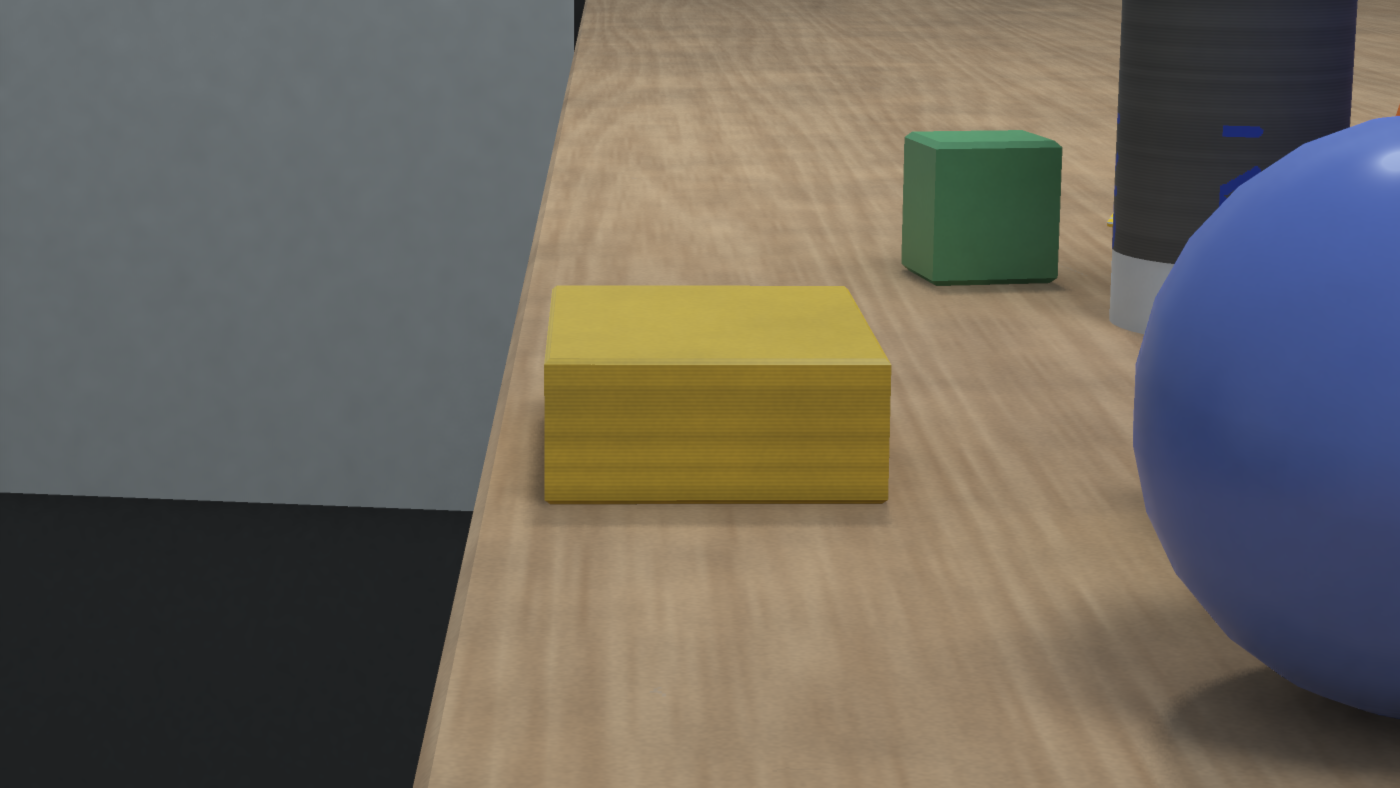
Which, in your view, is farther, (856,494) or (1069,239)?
(1069,239)

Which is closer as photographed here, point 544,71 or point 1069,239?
point 1069,239

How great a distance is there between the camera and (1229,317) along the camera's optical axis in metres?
0.265

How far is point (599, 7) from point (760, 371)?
1.250 meters

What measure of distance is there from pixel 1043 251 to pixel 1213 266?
30.2cm

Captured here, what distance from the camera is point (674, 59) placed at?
1.196 m

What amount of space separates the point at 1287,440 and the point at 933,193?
311 millimetres

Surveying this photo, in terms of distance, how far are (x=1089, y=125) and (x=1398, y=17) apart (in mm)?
722

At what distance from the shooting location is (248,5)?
11.274 ft

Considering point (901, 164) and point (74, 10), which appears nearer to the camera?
point (901, 164)

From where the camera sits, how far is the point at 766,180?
753 mm

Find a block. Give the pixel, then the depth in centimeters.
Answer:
(981, 207), 56.6 centimeters

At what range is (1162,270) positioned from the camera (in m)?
0.508

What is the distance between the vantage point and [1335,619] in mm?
262

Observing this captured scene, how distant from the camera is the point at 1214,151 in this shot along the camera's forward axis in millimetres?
498

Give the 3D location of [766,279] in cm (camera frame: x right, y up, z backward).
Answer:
(1.5, 2.6, -57.7)

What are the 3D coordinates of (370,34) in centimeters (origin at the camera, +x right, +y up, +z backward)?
(-44.0, 48.0, -342.4)

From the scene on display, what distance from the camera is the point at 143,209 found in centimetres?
351.2
